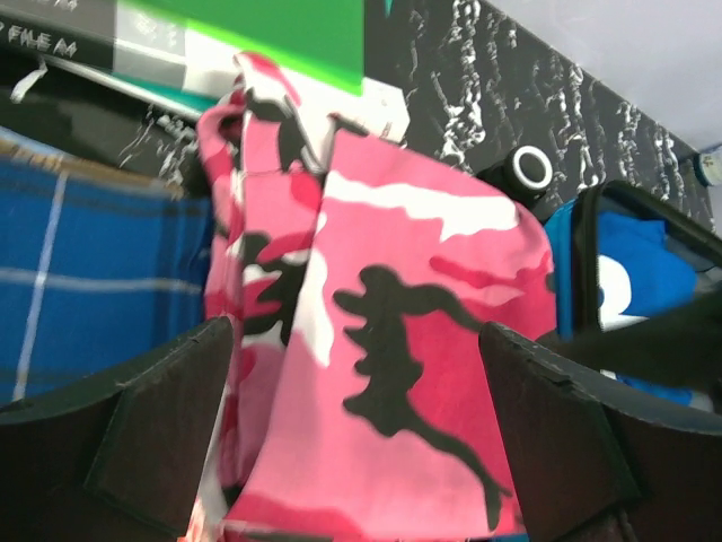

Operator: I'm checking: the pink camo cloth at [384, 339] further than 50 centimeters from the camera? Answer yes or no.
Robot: No.
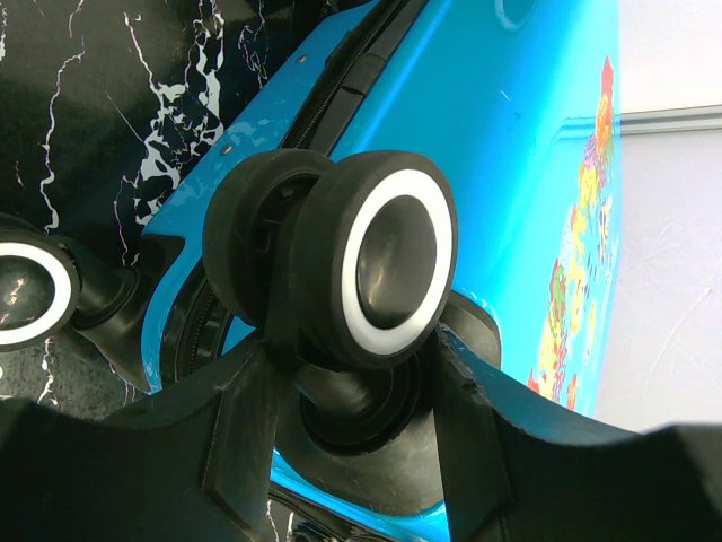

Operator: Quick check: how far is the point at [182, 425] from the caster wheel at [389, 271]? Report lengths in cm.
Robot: 6.1
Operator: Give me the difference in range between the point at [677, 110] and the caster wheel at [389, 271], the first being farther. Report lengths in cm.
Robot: 53.6
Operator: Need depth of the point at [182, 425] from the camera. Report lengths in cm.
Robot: 6.2
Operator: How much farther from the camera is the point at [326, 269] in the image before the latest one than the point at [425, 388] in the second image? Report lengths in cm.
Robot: 11.6
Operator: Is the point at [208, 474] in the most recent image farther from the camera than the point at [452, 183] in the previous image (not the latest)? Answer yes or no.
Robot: No.
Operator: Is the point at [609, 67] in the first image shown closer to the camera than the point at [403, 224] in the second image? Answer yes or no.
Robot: No.
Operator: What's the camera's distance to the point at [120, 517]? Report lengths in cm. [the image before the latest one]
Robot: 8.1
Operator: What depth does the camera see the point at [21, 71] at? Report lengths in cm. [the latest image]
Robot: 22.2
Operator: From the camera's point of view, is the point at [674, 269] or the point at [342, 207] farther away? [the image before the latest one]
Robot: point at [674, 269]
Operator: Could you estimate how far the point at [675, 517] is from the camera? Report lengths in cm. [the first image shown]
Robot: 6.3
